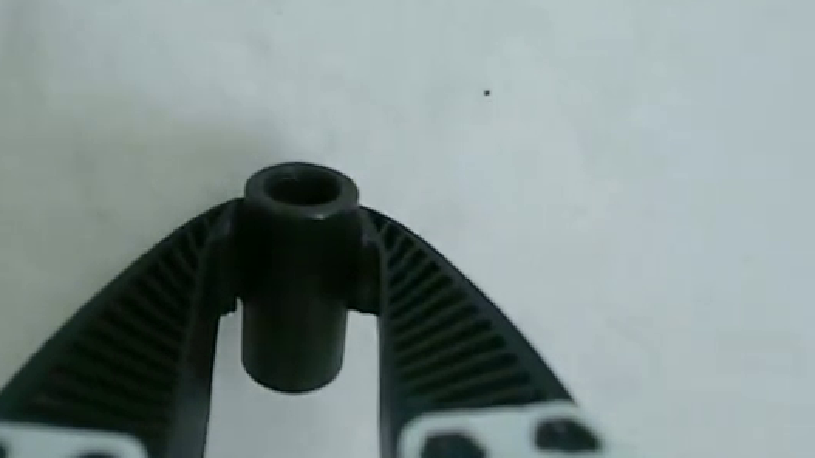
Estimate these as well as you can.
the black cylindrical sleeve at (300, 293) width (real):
2.0 centimeters
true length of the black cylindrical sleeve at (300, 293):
4.2 centimeters
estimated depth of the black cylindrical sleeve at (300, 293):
12.1 centimeters
